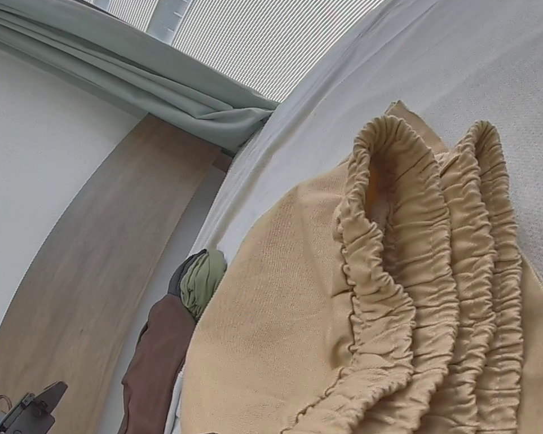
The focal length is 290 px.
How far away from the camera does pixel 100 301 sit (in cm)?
89.3

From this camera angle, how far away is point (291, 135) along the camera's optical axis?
0.539 metres

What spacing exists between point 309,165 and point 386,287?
0.916 ft

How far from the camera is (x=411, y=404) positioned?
5.5cm

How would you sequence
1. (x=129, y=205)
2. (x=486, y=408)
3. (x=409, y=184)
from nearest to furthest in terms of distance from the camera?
(x=486, y=408) → (x=409, y=184) → (x=129, y=205)

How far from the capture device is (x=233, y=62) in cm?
121.7

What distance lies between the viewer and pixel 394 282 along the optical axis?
75mm

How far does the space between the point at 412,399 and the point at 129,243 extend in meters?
1.128

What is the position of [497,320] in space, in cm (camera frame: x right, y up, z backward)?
(5.8, -2.5, -5.7)

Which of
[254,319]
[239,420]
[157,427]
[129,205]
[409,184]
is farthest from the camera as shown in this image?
[129,205]

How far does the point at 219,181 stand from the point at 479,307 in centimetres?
137.1

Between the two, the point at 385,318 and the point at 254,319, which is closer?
the point at 385,318

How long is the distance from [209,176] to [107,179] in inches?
16.97

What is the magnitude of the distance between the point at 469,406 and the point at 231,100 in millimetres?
1355

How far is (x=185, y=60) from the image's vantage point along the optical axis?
1188mm

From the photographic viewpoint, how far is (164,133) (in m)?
1.369

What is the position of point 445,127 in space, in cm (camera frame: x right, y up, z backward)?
(9.4, 5.6, -14.7)

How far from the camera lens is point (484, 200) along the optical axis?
7.3cm

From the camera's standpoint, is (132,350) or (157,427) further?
(132,350)

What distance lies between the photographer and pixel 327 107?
0.430 meters

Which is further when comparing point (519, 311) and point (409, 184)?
point (409, 184)

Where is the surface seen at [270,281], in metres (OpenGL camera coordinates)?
(-0.001, -0.037, -0.170)

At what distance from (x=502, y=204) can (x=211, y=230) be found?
78.5 cm
